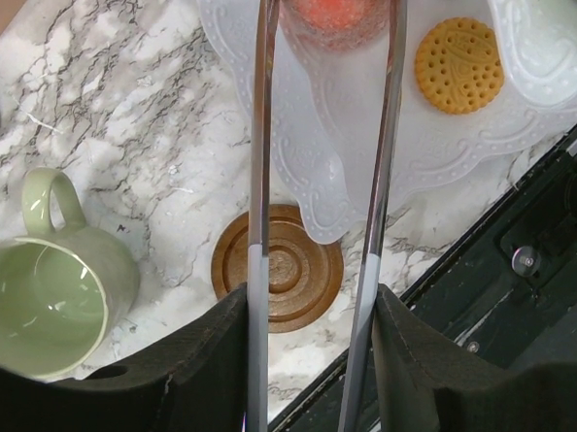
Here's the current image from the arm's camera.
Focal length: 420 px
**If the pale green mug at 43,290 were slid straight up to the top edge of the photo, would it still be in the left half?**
Yes.

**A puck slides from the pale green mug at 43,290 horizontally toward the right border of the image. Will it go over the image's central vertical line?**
Yes.

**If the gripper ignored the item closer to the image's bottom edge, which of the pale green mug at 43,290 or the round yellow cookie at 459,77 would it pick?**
The round yellow cookie.

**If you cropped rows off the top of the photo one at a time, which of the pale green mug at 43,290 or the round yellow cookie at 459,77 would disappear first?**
The round yellow cookie.

